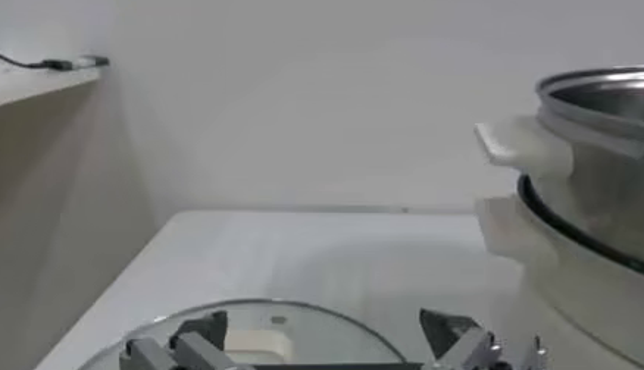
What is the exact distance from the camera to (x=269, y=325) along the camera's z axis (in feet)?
1.458

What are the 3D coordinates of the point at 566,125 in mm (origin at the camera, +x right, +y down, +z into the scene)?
(139, -33, 281)

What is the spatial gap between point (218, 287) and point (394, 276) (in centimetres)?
19.1

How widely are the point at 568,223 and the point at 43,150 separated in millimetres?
708

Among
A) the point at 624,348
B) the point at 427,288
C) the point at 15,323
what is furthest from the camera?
the point at 15,323

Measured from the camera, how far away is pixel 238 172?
69.5 centimetres

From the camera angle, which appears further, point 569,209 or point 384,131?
point 384,131

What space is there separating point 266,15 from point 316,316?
386 mm

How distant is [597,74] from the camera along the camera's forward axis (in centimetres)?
39.9

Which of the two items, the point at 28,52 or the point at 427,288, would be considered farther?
the point at 28,52

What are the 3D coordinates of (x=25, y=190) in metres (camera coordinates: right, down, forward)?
(-0.464, 0.008, 0.731)

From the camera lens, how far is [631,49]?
597 mm

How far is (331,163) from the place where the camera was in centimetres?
67.8

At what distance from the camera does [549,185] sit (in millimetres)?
304

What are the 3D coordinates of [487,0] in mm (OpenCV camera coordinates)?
(197, -220, 594)

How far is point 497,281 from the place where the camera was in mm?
515

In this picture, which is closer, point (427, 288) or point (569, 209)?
point (569, 209)

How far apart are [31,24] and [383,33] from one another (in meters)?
0.478

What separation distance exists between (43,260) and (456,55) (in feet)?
2.327

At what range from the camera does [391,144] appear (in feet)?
2.172

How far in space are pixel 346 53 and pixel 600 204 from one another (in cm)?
42.4

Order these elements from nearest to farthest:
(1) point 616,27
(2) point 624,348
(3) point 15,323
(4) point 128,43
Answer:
(2) point 624,348, (1) point 616,27, (4) point 128,43, (3) point 15,323

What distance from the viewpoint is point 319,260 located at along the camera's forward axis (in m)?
0.560
